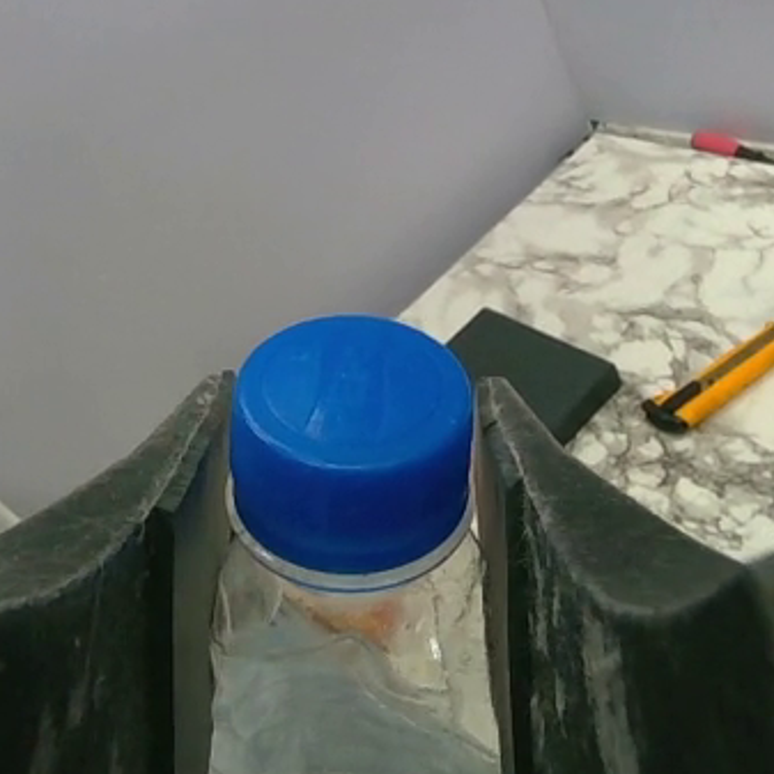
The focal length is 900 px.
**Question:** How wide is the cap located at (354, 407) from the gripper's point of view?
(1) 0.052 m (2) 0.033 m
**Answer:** (2) 0.033 m

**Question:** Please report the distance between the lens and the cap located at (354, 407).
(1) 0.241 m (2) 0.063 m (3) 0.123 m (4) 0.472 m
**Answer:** (3) 0.123 m

